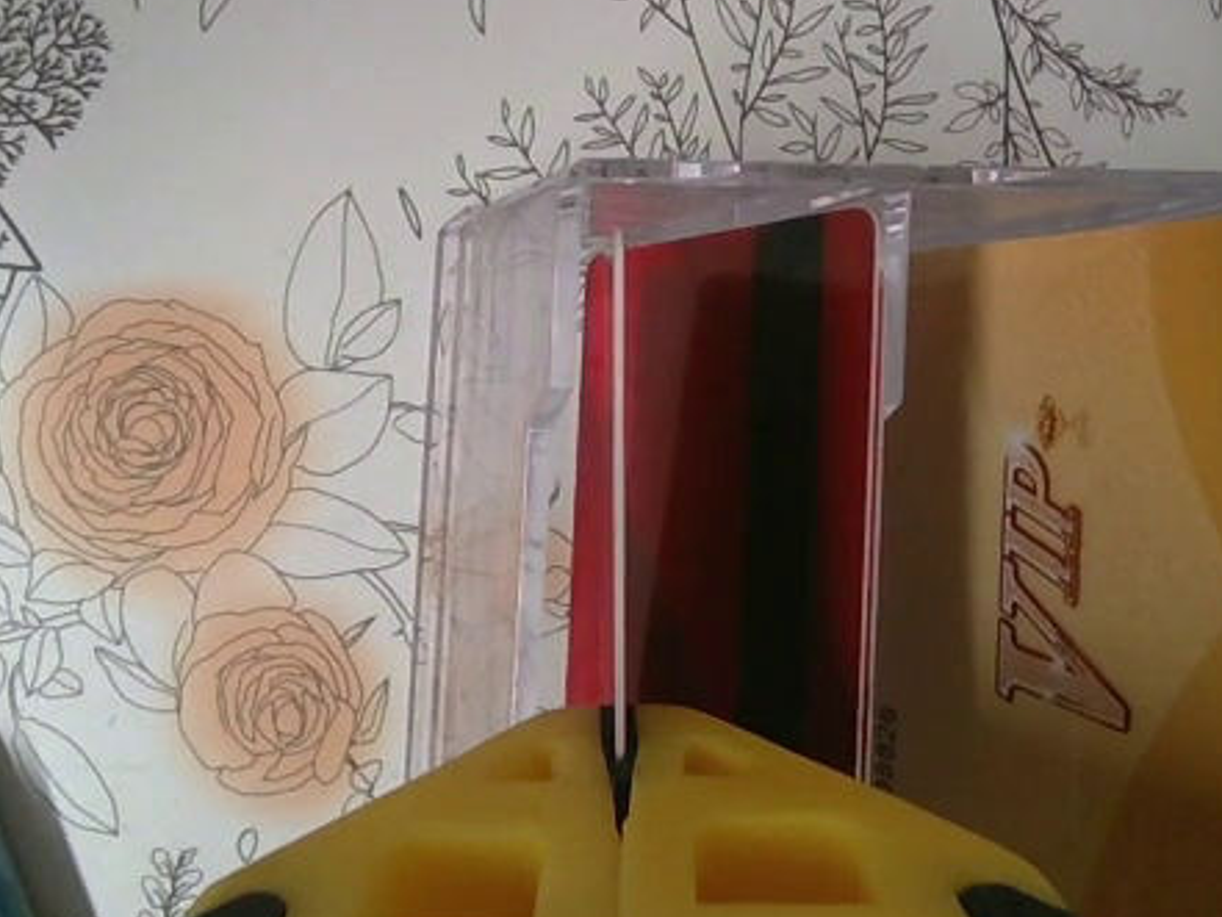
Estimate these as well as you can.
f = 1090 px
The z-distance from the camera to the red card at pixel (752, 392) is 0.108 meters.
